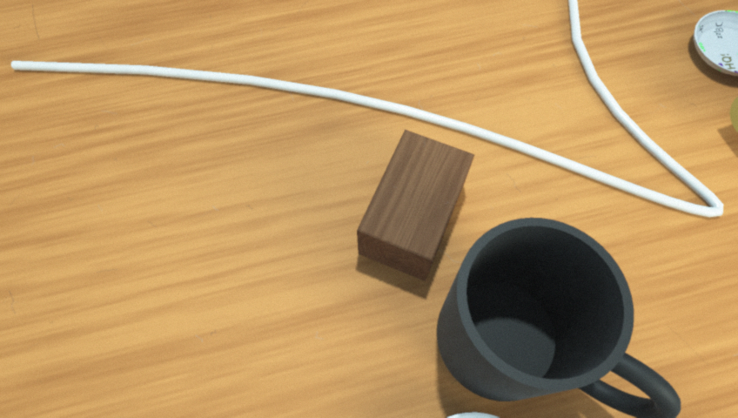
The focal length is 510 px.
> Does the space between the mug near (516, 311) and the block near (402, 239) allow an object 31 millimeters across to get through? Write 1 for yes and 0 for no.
0
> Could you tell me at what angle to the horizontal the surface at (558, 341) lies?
87 degrees.
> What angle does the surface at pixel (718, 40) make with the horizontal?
0 degrees.
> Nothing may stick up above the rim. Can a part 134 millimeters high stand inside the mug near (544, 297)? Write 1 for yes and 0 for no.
0
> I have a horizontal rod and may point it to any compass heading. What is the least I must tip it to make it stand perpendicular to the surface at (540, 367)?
90 degrees.
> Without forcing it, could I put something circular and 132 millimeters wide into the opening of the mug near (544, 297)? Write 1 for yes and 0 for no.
0
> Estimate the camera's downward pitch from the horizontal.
65 degrees.
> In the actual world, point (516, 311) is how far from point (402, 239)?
82 millimeters.
